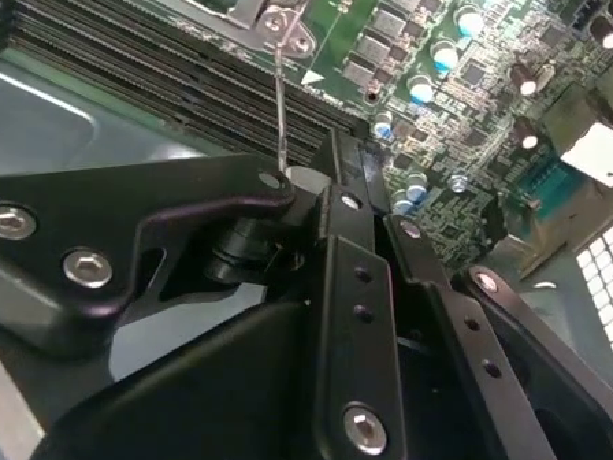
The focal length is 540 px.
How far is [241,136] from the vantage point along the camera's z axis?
0.22m

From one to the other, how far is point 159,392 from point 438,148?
0.17m

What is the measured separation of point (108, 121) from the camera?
0.22 meters

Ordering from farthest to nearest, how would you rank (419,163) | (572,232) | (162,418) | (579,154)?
(419,163)
(572,232)
(579,154)
(162,418)

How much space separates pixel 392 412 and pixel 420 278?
4.3 centimetres

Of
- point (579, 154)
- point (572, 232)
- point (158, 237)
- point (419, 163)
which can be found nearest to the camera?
point (158, 237)

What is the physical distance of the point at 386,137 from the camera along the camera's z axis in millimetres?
207

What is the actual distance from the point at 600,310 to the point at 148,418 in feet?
0.52

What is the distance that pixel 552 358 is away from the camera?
0.11m

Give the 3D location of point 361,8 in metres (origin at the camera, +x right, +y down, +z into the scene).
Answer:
(0.019, -0.076, 0.181)

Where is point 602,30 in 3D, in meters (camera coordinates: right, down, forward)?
(0.094, -0.063, 0.166)

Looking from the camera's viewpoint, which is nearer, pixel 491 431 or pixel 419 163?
pixel 491 431

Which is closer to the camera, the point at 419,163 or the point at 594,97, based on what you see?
the point at 594,97

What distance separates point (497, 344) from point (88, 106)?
0.606ft

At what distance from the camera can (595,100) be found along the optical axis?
18.3 cm

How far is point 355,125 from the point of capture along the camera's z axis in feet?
0.68

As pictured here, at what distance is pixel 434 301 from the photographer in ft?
0.33

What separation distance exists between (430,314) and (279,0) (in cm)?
12.5

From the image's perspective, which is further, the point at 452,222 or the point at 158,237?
the point at 452,222

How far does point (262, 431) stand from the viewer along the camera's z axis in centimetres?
6.9

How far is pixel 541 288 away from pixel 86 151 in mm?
177

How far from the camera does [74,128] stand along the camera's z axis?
208 millimetres

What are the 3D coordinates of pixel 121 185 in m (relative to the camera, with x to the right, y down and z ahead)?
(-0.031, -0.007, 0.090)
